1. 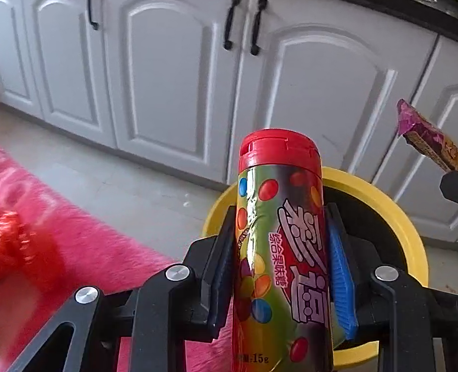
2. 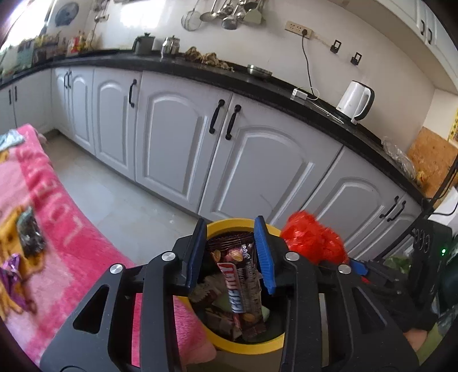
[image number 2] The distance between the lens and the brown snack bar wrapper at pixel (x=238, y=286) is 3.9 inches.
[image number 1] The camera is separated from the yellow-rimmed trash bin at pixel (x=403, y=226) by 14.0 inches.
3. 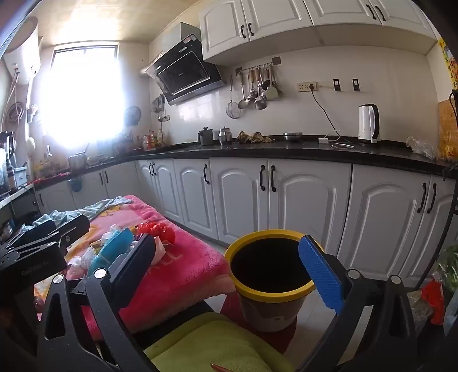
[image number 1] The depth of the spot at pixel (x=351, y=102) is 24.4 inches.
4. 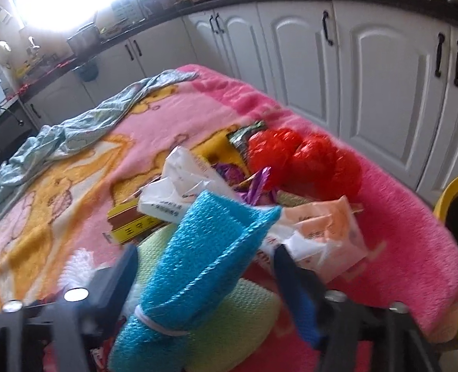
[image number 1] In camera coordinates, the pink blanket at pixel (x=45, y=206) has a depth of 10.8 inches.
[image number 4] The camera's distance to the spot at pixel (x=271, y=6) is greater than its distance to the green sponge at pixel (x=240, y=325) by 24.5 inches.
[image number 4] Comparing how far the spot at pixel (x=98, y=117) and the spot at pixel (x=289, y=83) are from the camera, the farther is the spot at pixel (x=289, y=83).
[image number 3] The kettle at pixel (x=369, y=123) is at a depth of 27.4 inches.
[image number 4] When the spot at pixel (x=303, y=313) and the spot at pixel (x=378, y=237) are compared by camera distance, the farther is the spot at pixel (x=378, y=237).
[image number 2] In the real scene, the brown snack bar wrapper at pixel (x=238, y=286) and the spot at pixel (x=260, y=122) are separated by 20.2 inches, point to point.
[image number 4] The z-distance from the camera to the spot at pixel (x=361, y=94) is 27.4 inches.
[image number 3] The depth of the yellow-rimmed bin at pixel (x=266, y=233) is 21.3 inches.
